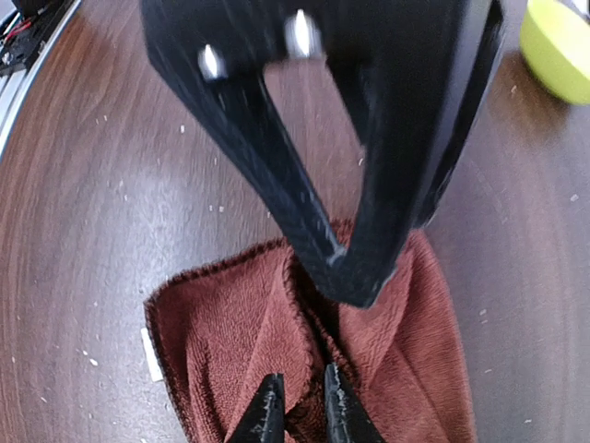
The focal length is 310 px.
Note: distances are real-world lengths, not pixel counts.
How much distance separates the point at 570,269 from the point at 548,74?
15.6cm

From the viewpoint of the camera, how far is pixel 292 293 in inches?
4.30

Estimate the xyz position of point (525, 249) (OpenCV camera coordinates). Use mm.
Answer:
(140, 19, 158)

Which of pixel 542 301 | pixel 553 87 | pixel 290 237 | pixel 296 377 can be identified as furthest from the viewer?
pixel 553 87

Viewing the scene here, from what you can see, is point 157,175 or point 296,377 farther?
point 157,175

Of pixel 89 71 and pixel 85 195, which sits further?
pixel 89 71

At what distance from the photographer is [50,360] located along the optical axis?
0.128 m

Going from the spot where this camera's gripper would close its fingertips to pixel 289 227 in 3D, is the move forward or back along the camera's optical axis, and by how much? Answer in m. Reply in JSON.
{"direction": "back", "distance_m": 0.018}

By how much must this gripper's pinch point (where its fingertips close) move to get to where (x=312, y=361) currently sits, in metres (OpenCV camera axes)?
(0.003, -0.009, 0.001)

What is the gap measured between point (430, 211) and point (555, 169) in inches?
6.59

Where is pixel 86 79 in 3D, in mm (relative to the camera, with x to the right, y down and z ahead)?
(-165, -108, 186)

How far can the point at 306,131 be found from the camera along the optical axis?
0.174 m

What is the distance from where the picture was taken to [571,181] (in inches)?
6.93

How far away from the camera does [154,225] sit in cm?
15.5

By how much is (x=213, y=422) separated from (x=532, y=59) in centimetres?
33.1

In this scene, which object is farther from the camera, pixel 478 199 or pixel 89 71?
pixel 89 71

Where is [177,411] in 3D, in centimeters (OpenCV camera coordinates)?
(-5.6, 8.8, 11.7)

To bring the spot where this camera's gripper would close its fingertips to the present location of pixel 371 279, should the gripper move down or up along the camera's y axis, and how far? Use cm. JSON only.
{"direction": "up", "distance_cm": 4.1}

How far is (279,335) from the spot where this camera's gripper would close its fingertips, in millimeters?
34

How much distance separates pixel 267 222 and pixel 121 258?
8.3cm

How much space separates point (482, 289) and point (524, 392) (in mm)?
73

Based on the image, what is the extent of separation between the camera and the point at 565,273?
154 mm

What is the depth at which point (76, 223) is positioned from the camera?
0.503 ft

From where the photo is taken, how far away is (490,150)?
0.584 ft

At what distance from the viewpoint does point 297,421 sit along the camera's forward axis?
84 mm

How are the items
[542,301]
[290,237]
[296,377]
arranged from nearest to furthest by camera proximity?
[290,237]
[296,377]
[542,301]

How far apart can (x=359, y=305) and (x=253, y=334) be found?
2.91 inches
